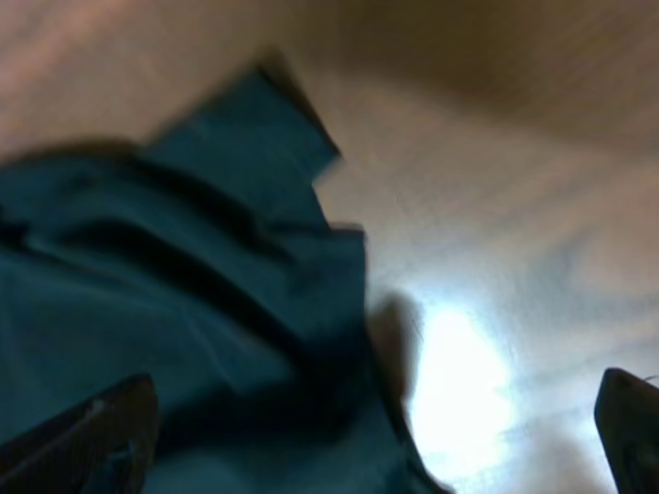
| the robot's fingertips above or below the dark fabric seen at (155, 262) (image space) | below |
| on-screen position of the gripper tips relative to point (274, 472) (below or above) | above |
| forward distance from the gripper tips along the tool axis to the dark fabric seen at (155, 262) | 10.7 cm |
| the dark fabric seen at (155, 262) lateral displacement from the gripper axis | 9.9 cm left |
